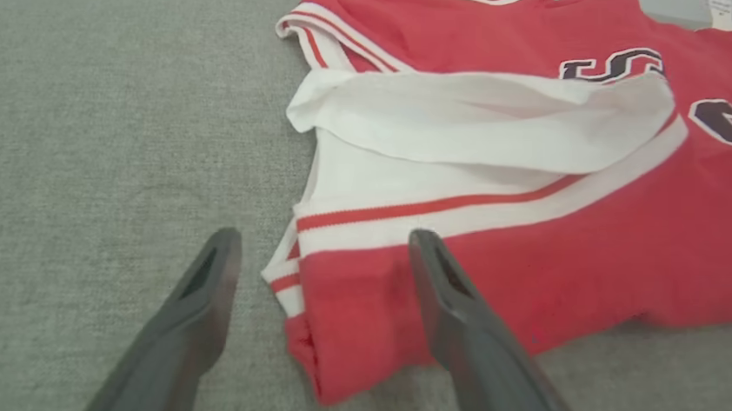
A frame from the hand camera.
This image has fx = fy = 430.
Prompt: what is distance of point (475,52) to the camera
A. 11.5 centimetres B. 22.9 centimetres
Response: B

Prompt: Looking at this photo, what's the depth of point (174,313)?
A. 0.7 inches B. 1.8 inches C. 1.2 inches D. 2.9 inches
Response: D

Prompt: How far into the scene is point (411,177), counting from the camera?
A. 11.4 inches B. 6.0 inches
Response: B

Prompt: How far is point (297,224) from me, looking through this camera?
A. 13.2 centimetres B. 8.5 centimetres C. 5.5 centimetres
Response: A

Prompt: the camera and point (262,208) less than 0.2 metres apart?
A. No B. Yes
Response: B

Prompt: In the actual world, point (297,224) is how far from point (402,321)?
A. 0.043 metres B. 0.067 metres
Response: A

